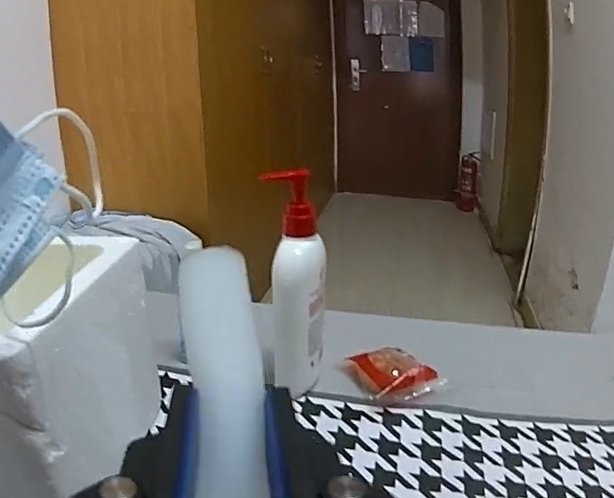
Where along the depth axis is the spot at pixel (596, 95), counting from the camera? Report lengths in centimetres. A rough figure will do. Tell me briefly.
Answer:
In camera coordinates, the spot at pixel (596, 95) has a depth of 125cm.
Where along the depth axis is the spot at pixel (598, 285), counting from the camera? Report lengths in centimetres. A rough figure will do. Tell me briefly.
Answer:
In camera coordinates, the spot at pixel (598, 285) has a depth of 123cm.
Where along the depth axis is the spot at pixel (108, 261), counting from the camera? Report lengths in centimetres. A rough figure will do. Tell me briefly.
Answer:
In camera coordinates, the spot at pixel (108, 261) has a depth of 30cm.
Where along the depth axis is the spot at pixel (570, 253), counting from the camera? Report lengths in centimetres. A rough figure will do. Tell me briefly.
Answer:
In camera coordinates, the spot at pixel (570, 253) has a depth of 151cm.
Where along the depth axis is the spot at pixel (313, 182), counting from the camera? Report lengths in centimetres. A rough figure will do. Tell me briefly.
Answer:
In camera coordinates, the spot at pixel (313, 182) has a depth of 320cm.
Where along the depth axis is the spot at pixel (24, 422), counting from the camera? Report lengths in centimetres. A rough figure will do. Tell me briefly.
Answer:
In camera coordinates, the spot at pixel (24, 422) has a depth of 20cm.
